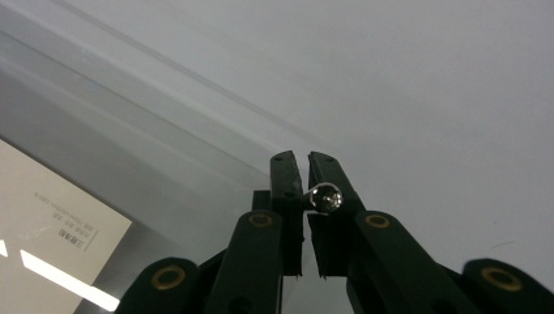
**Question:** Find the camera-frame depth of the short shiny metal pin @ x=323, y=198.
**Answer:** 3.0in

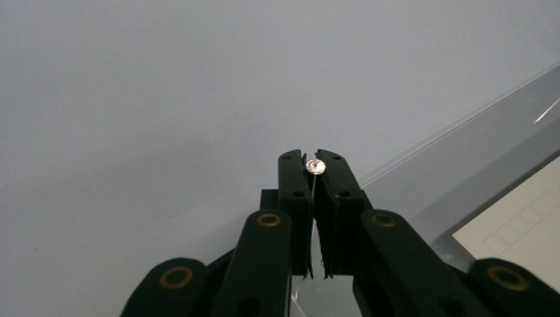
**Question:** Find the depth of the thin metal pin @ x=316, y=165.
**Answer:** 3.9in

